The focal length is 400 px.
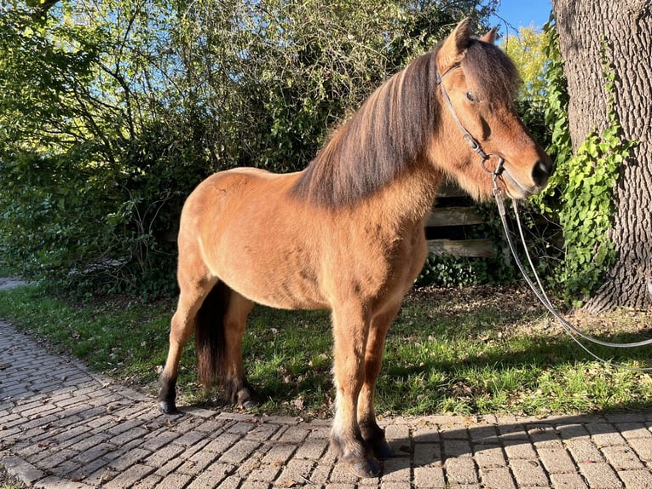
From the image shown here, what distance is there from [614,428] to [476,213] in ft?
14.8

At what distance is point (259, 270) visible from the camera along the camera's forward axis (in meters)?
3.09

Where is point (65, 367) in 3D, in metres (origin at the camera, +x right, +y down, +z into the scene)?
(-3.16, 1.49, 4.91)

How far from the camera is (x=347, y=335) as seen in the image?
8.36ft

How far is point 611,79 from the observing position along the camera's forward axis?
15.1ft

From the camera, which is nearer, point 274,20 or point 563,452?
point 563,452

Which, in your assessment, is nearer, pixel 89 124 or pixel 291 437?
pixel 291 437

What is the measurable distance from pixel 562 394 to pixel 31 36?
9470 millimetres

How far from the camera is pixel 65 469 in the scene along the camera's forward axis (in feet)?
9.26

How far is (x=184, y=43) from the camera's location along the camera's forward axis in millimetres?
6869

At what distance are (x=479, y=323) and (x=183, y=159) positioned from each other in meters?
5.76

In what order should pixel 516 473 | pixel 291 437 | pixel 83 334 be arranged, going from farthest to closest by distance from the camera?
pixel 83 334
pixel 291 437
pixel 516 473

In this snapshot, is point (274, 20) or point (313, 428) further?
point (274, 20)

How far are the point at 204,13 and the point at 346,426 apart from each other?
6.60 metres

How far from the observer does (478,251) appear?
7.11m

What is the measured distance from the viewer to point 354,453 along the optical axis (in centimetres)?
262

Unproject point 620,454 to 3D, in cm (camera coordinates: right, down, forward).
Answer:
(191, 136, 263)

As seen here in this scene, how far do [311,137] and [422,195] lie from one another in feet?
16.3

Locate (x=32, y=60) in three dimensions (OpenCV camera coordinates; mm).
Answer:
(-5117, -3205, 7061)

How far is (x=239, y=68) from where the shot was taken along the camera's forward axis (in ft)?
22.1

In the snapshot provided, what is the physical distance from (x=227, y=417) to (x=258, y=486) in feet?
3.39

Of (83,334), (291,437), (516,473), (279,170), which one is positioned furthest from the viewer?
(279,170)

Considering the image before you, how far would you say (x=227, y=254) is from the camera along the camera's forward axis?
3.33 metres
